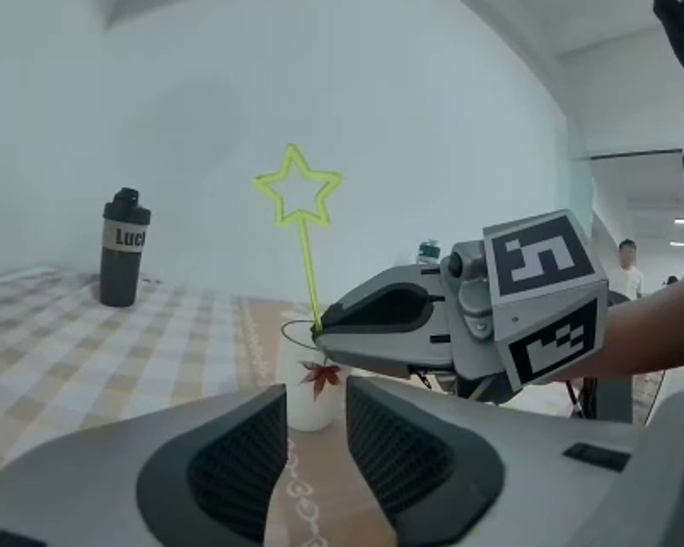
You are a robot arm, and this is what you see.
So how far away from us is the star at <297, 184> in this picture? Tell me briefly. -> About 0.687 meters from the camera.
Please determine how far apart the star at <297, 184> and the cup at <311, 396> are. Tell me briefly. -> Best guess: 0.596 meters.
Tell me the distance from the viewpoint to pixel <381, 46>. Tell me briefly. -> Roughly 0.729 meters from the viewpoint.
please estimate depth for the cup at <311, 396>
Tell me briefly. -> About 0.222 meters from the camera.
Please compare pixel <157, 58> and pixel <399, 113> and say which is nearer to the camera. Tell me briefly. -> Pretty sure it's pixel <157, 58>.
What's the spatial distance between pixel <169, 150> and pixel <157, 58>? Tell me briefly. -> Somewhere around 0.276 meters.
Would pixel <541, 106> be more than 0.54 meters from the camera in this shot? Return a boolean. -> true
